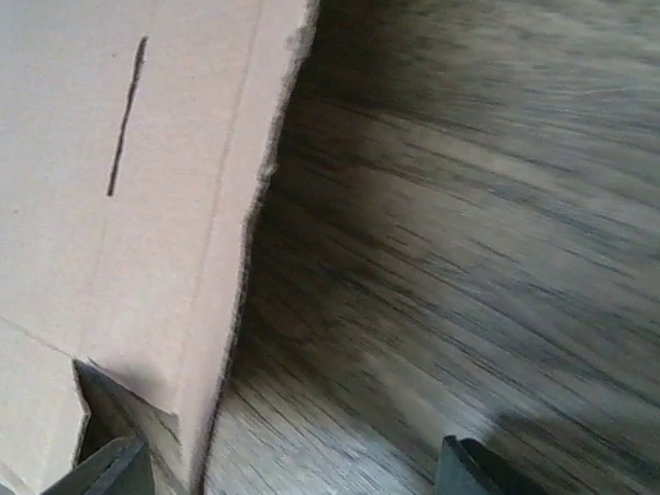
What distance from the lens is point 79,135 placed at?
216 millimetres

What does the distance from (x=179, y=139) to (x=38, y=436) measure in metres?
0.125

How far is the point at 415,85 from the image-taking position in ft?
0.399

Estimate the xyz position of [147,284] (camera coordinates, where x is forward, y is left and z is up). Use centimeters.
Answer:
(16.9, 5.8, -1.2)

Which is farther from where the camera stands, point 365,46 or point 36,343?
point 36,343

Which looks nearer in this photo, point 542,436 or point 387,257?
point 542,436

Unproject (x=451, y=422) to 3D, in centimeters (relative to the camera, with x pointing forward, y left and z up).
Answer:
(10.2, -2.3, -3.3)

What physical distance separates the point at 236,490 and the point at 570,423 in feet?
0.266

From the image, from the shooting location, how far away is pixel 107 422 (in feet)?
0.560

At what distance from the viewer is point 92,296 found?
18.9 centimetres

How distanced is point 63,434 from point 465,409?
149mm

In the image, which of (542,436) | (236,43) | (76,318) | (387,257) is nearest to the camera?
(542,436)

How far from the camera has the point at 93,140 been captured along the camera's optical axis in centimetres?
20.8

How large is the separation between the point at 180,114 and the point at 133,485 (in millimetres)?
121

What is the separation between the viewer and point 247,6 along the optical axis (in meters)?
0.162

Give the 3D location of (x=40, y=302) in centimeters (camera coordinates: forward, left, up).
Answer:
(21.3, 11.9, -2.3)

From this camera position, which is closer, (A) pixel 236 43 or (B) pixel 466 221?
(B) pixel 466 221

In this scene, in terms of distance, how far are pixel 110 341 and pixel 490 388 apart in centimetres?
12.9

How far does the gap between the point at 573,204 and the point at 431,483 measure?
5.7 cm

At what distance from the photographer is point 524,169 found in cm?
10.3

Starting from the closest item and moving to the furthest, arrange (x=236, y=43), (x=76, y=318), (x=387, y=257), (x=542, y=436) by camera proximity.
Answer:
1. (x=542, y=436)
2. (x=387, y=257)
3. (x=236, y=43)
4. (x=76, y=318)

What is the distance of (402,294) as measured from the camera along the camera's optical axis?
113 millimetres

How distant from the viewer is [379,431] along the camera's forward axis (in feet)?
0.362
